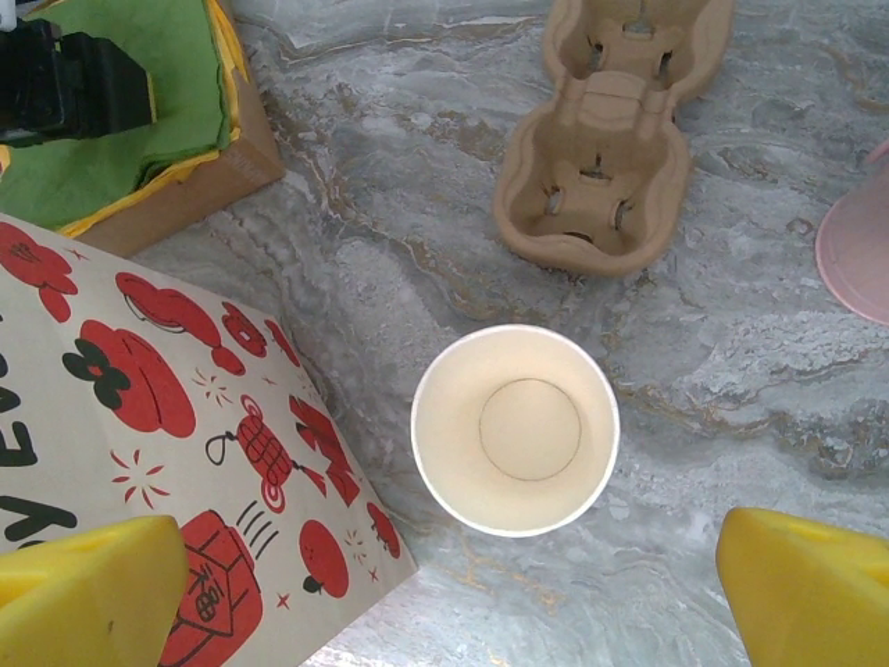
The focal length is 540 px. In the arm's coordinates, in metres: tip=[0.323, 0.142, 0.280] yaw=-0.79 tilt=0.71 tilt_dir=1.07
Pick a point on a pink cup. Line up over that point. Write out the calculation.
Pink cup: at (859, 243)
Where the gripper would land: (542, 487)
Offset right in the image ~ 0.171 m
Offset up in the image ~ 0.122 m
Image right, in the arm's axes = (cos(yaw), sin(yaw)) = (cos(-0.79), sin(-0.79)) = (0.704, -0.710)
Image up, in the arm's axes = (-sin(yaw), cos(yaw)) = (0.710, 0.704)
Move = offset right * image right + offset up * image up = 0.171 * (0.704, -0.710) + 0.122 * (0.710, 0.704) = (0.207, -0.036) m
Target = tip + move = (0.323, 0.142) + (0.207, -0.036) = (0.530, 0.106) m
Length of the move = sqrt(0.207**2 + (-0.036)**2) = 0.210 m
Lined up to begin with (within 0.02 m)? 0.210 >= 0.02, so no
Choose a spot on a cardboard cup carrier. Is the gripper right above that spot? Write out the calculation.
Cardboard cup carrier: at (604, 139)
Where the gripper would land: (542, 487)
Offset right in the image ~ 0.050 m
Offset up in the image ~ 0.205 m
Image right, in the arm's axes = (cos(yaw), sin(yaw)) = (cos(-0.79), sin(-0.79)) = (0.704, -0.710)
Image up, in the arm's axes = (-sin(yaw), cos(yaw)) = (0.710, 0.704)
Move = offset right * image right + offset up * image up = 0.050 * (0.704, -0.710) + 0.205 * (0.710, 0.704) = (0.181, 0.109) m
Target = tip + move = (0.323, 0.142) + (0.181, 0.109) = (0.504, 0.251) m
Length of the move = sqrt(0.181**2 + 0.109**2) = 0.211 m
Lined up (within 0.02 m)? 0.211 >= 0.02, so no
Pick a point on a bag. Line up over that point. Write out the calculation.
Bag: at (125, 417)
Where the gripper would land: (542, 487)
Offset right in the image ~ -0.130 m
Offset up in the image ~ 0.029 m
Image right, in the arm's axes = (cos(yaw), sin(yaw)) = (cos(-0.79), sin(-0.79)) = (0.704, -0.710)
Image up, in the arm's axes = (-sin(yaw), cos(yaw)) = (0.710, 0.704)
Move = offset right * image right + offset up * image up = -0.130 * (0.704, -0.710) + 0.029 * (0.710, 0.704) = (-0.071, 0.113) m
Target = tip + move = (0.323, 0.142) + (-0.071, 0.113) = (0.252, 0.255) m
Length of the move = sqrt((-0.071)**2 + 0.113**2) = 0.133 m
Lined up to begin with (within 0.02 m)? 0.133 >= 0.02, so no
